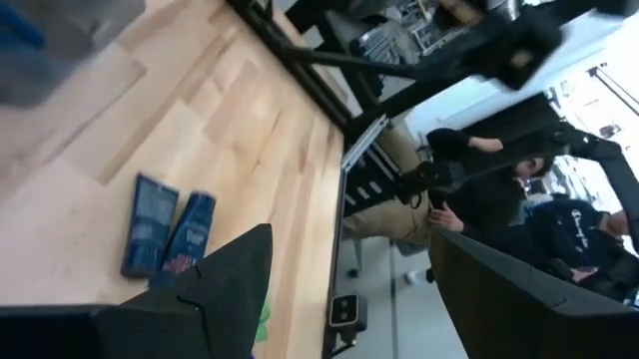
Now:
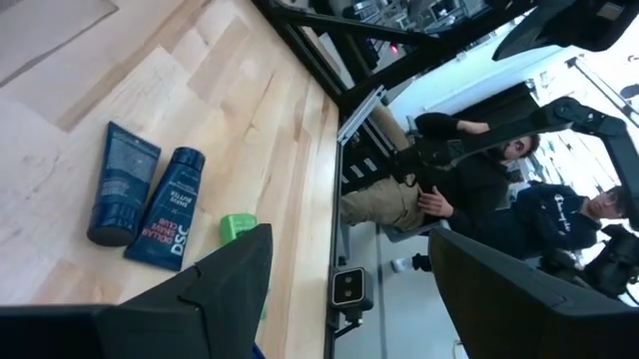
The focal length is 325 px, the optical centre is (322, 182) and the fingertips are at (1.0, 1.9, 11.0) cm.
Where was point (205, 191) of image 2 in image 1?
[216, 227]
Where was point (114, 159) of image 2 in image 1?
[141, 207]
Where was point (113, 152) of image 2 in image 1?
[140, 201]
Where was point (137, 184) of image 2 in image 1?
[159, 227]
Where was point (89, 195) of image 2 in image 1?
[122, 238]
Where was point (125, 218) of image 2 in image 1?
[149, 258]
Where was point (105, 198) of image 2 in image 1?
[135, 241]
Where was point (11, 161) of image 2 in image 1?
[63, 213]
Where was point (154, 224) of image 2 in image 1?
[173, 260]
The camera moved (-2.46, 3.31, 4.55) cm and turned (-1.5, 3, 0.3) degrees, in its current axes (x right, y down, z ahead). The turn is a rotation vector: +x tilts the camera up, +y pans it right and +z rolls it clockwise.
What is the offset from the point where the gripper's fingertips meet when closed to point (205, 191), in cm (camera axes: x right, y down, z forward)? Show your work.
Match in image 1: (216, 227)
Lens distortion: small
Without the rotation = (216, 227) rotated by (1.5, -3, -0.3) degrees = (197, 220)
Parallax in y = 220 - 191 = 29 px
Pixels from centre = 220 - 182 = 38 px
Depth = (focal length * move down - pixels from centre * move ahead) / parallax = (325 * 3.31 - 38 * 4.55) / 29 = (1075.75 - 172.9) / 29 = 902.85 / 29 = 31.1 cm
Right of the camera = (x - centre x) * depth / focal length = (205 - 322) * 31.1 / 325 = -11.2 cm
Down from the camera = (y - centre y) * depth / focal length = (191 - 182) * 31.1 / 325 = 0.9 cm
Offset = (right, down, depth) - fingertips = (-11.2, 0.9, 31.1) - (1.0, 1.9, 11.0) = (-12.2, -1.0, 20.1) cm
Would the fingertips close on that exact spot? no
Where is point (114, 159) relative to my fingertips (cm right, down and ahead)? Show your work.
Match in image 1: (141, 207)
Lens distortion: small
Without the rotation = (141, 207) rotated by (1.5, -3, -0.3) degrees = (118, 200)
Parallax in y = 200 - 159 = 41 px
Pixels from centre = 200 - 182 = 18 px
Depth = (focal length * move down - pixels from centre * move ahead) / parallax = (325 * 3.31 - 18 * 4.55) / 41 = (1075.75 - 81.9) / 41 = 993.85 / 41 = 24.2 cm
Right of the camera: about -15.7 cm
Down from the camera: about -1.8 cm
Offset = (right, down, depth) - fingertips = (-15.7, -1.8, 24.2) - (1.0, 1.9, 11.0) = (-16.7, -3.7, 13.2) cm
Would the fingertips close on that exact spot? no
